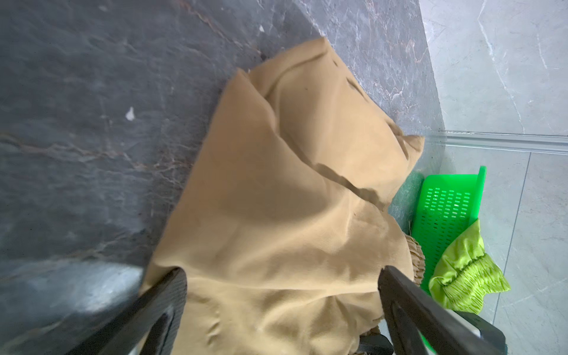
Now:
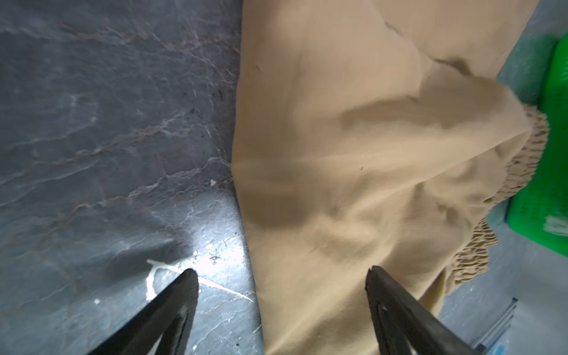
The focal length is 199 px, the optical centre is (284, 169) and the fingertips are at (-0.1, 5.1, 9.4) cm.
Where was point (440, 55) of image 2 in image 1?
[360, 186]
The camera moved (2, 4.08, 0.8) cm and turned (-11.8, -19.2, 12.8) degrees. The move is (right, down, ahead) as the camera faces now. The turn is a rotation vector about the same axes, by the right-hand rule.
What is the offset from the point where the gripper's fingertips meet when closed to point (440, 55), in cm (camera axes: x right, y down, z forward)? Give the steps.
Same point in image 1: (360, 186)
Lens distortion: small, but non-square pixels can throw off triangulation
Depth by eye ≈ 14.3 cm
Right of the camera ≈ 11.2 cm
Down from the camera ≈ -7.6 cm
From the fingertips = (right, down, depth) - fingertips = (11.2, -7.6, 14.3) - (-0.1, 5.1, 9.4) = (11.3, -12.7, 4.9) cm
Would closing now pinch that exact spot? no
